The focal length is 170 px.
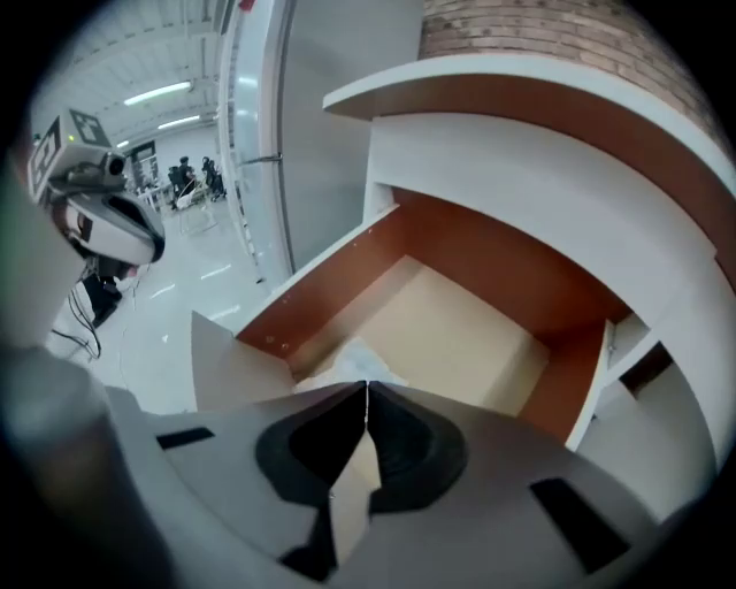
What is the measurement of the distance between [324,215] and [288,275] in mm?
234

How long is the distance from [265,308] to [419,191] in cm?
21.0

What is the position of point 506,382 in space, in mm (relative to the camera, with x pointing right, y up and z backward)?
(161, -102, -164)

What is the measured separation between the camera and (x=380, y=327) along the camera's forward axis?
242 millimetres

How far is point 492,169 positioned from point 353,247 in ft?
0.544

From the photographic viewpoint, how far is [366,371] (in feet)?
0.667

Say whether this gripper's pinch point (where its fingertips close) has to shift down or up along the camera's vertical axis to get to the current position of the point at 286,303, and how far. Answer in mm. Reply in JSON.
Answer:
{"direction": "up", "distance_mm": 45}

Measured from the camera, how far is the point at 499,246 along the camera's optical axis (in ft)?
0.510

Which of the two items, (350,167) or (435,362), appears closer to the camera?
(435,362)

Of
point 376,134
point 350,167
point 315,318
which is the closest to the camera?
point 376,134

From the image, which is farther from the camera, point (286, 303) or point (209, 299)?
point (209, 299)

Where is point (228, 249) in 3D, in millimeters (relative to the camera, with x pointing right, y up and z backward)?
(-1361, 455, -1368)

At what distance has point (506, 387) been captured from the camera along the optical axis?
16.1cm

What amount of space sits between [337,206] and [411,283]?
0.418m

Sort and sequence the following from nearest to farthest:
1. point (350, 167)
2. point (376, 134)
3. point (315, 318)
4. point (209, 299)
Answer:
1. point (376, 134)
2. point (315, 318)
3. point (350, 167)
4. point (209, 299)

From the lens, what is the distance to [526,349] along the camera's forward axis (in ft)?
0.573

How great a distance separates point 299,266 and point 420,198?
481 millimetres

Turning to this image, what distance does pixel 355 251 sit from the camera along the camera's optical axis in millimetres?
220

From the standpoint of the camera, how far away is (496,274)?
181mm

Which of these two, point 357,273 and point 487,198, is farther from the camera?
point 357,273

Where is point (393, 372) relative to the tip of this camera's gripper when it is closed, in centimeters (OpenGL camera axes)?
(3.6, -4.1, -10.0)

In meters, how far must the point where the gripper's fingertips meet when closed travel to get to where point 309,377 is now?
0.149

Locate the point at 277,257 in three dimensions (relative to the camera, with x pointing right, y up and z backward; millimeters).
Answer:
(-297, 126, -512)

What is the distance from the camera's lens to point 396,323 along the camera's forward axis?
23.9 centimetres

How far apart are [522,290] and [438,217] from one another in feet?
0.428

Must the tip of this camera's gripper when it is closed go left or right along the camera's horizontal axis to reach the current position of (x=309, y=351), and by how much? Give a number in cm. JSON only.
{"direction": "left", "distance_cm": 8.4}

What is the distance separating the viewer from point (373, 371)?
20.3 cm
